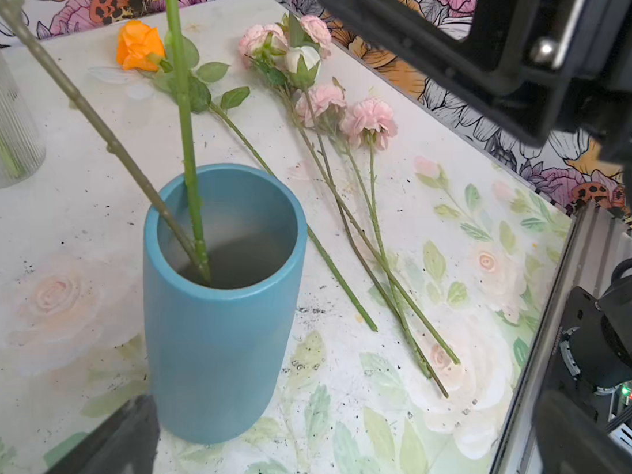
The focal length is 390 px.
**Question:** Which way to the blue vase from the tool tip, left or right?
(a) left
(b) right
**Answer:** a

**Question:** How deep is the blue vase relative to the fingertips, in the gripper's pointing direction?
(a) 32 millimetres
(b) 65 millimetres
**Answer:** b

